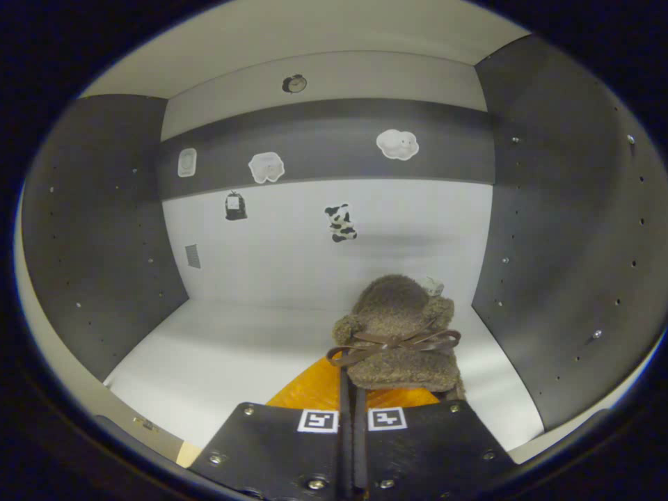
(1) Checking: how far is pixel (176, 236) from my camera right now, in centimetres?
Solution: It's roughly 30.6 cm from the lens.
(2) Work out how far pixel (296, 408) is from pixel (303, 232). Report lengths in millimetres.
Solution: About 230 mm apart.
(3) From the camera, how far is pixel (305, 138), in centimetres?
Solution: Depth: 23.6 cm.
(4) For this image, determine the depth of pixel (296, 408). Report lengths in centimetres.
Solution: Its depth is about 7.3 cm.
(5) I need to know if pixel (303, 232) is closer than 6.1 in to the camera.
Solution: no
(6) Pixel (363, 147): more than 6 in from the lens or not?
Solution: yes
